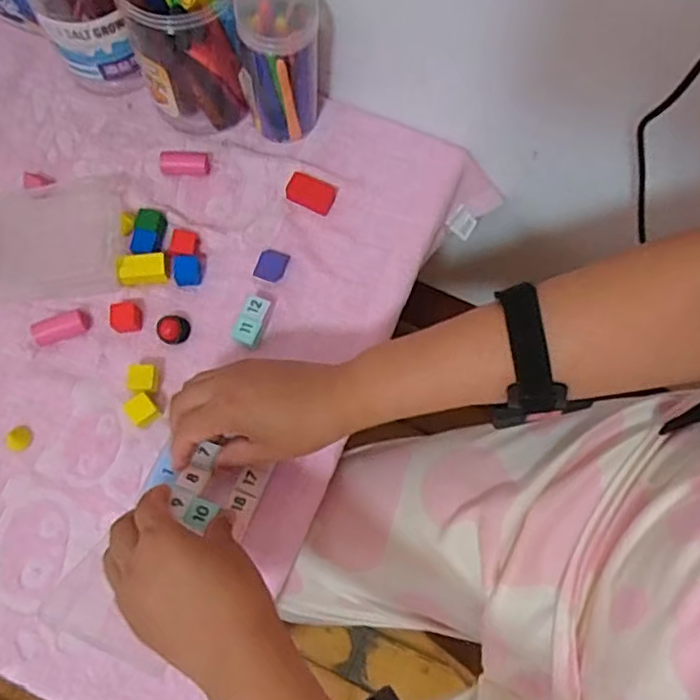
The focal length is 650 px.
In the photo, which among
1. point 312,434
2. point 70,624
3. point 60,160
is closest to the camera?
point 312,434

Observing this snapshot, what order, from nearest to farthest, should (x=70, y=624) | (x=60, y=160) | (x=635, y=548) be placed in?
(x=635, y=548) → (x=70, y=624) → (x=60, y=160)

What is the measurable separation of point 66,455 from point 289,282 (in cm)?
23.7

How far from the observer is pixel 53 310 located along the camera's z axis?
1.857 feet

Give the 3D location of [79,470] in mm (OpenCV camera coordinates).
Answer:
(-222, 99, 529)

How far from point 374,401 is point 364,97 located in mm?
344

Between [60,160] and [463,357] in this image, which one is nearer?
[463,357]

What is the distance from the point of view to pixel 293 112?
1.986ft

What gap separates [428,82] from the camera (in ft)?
1.924

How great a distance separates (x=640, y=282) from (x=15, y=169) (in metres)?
0.558

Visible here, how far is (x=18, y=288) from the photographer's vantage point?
1.882ft

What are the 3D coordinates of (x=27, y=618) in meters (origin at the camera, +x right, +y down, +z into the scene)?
(-0.247, 0.206, 0.494)

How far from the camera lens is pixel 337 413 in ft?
1.421

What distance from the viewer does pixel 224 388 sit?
1.413 feet

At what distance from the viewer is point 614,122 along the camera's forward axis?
547 millimetres

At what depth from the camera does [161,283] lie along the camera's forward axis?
57.1 cm

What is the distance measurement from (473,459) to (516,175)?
293 mm

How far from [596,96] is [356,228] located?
0.230 meters

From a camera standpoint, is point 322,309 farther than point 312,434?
Yes

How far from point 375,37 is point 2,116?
36.9cm

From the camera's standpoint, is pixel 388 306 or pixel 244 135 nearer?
pixel 388 306

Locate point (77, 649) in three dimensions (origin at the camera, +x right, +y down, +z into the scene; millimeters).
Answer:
(-206, 227, 489)

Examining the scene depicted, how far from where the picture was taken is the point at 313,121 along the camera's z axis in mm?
638
